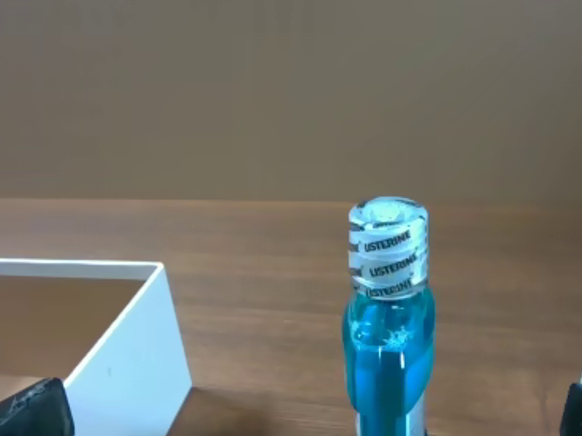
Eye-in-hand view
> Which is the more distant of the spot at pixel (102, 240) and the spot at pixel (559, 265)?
The spot at pixel (102, 240).
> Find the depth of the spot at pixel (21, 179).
0.734 m.
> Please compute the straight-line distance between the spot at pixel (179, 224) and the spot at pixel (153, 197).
0.095 m.
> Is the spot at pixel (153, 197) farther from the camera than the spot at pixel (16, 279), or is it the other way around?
The spot at pixel (153, 197).
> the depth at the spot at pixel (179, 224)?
0.624 m.
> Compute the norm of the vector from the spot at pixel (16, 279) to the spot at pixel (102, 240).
0.255 m.
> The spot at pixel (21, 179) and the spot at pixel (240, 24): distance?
0.391 m.
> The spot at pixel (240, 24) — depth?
0.563 m.
